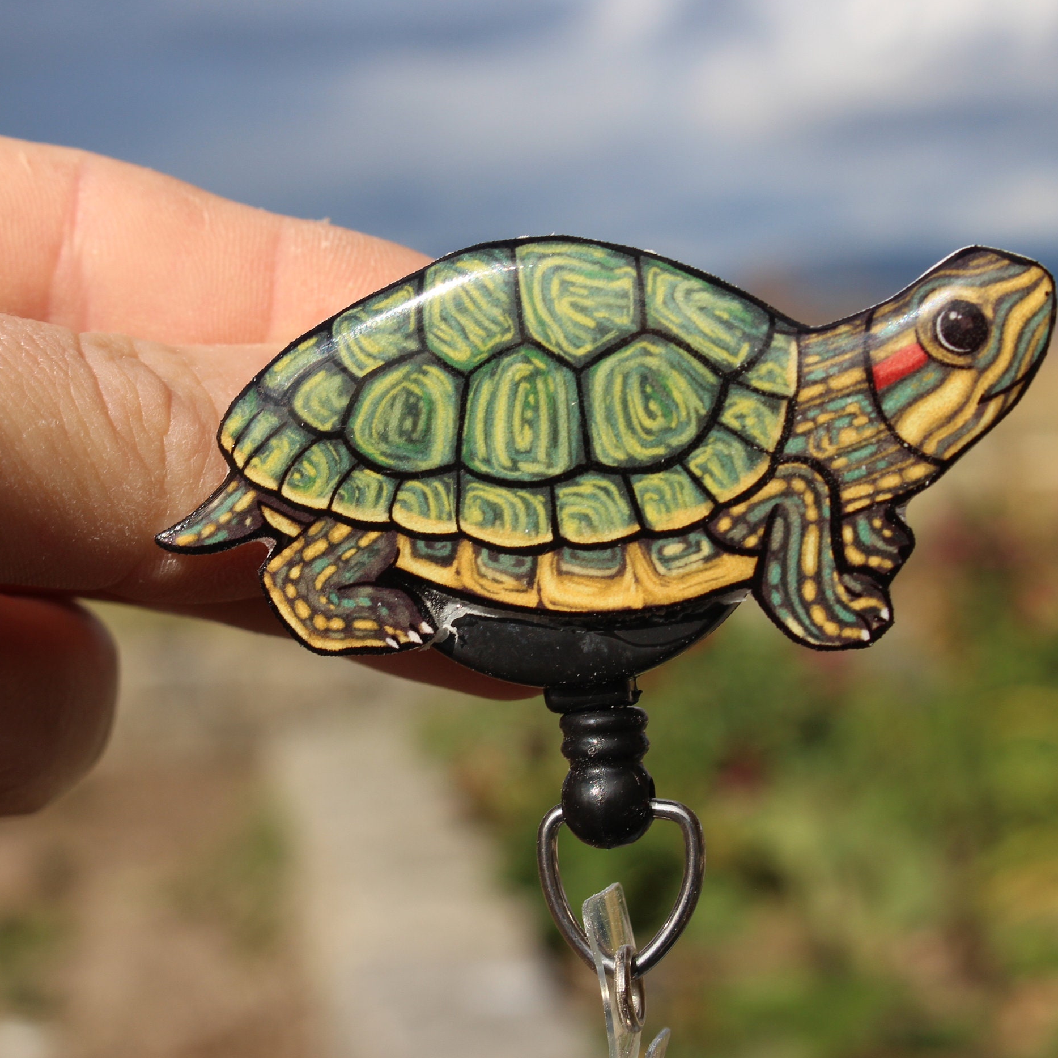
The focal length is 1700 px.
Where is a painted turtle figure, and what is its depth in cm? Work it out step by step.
Position in the image: (608, 449)
Edge pixels: (159, 536), (1029, 381)
Size in pixels = sqrt((1029 - 159)^2 + (536 - 381)^2) = 884 px
Actual size: about 6.4 cm
Depth = focal length * actual size / size in pixels = 1700 * 6.4 / 884 = 12.3 cm
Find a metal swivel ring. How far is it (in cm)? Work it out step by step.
Position in the image: (676, 910)
Edge pixels: (545, 895), (703, 876)
Size in pixels = sqrt((703 - 545)^2 + (895 - 876)^2) = 159 px
Actual size: about 1.2 cm
Depth = focal length * actual size / size in pixels = 1700 * 1.2 / 159 = 12.8 cm
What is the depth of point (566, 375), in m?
0.123
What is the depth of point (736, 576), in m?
0.124
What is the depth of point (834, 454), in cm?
12.4
